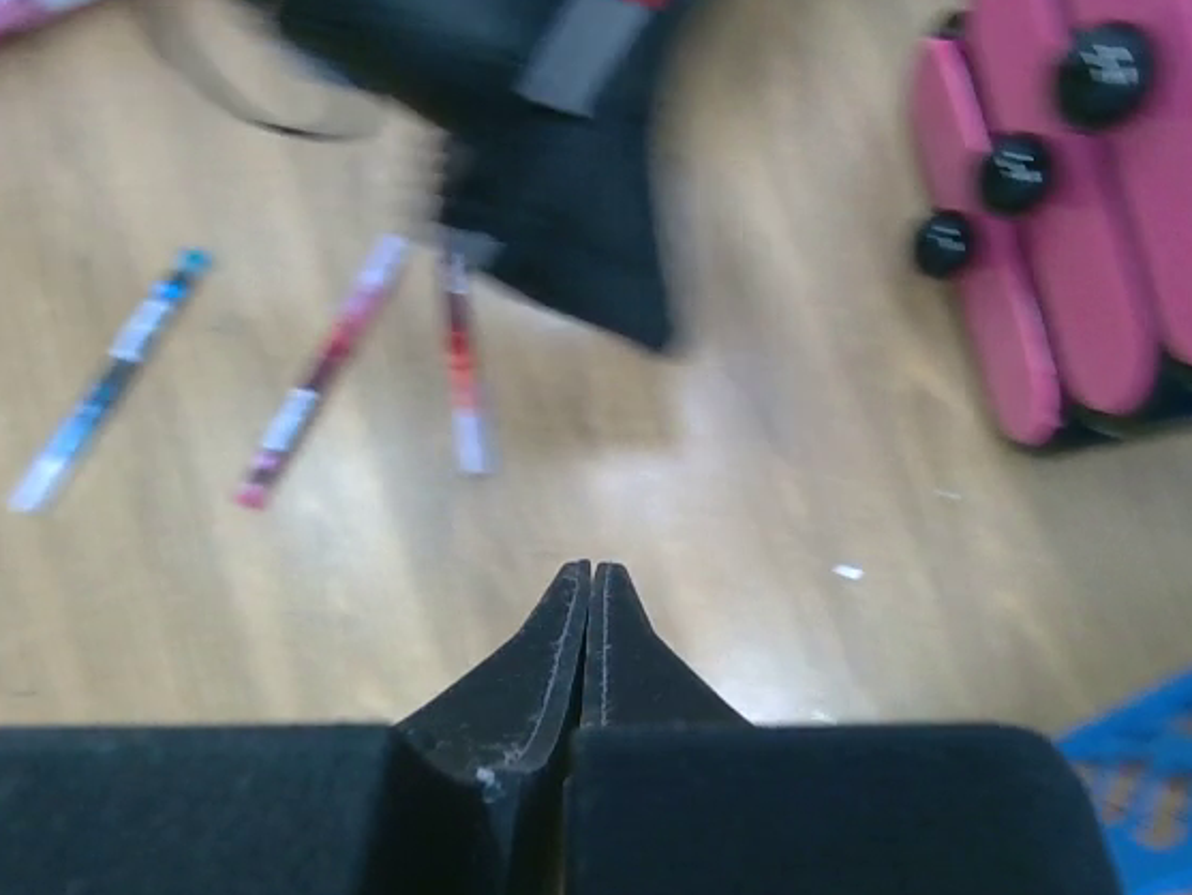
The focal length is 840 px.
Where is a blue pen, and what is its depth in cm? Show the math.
Pixel: (50, 469)
Edges: (22, 511), (196, 251)
Size in pixels = sqrt((196 - 22)^2 + (511 - 251)^2) = 313 px
Actual size ≈ 14.4 cm
Distance from the camera = focal length * actual size / size in pixels = 840 * 14.4 / 313 = 38.6 cm
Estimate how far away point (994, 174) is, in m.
0.298
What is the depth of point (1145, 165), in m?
0.243
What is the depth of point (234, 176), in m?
0.404
